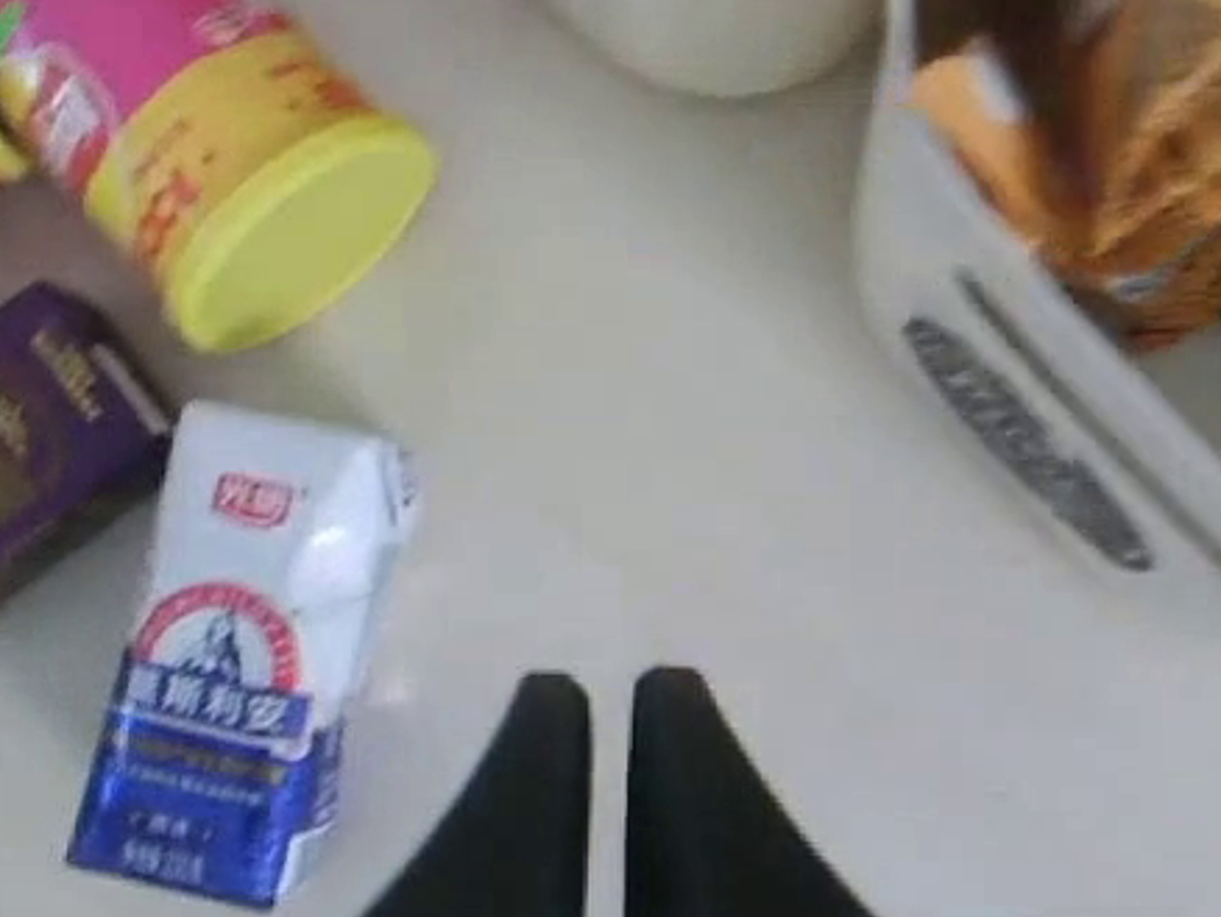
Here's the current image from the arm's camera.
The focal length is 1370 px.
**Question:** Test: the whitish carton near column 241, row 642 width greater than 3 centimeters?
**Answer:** yes

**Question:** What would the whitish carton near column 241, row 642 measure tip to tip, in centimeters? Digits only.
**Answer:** 9.7

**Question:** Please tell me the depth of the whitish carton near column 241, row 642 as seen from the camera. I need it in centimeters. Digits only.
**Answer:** 28.2

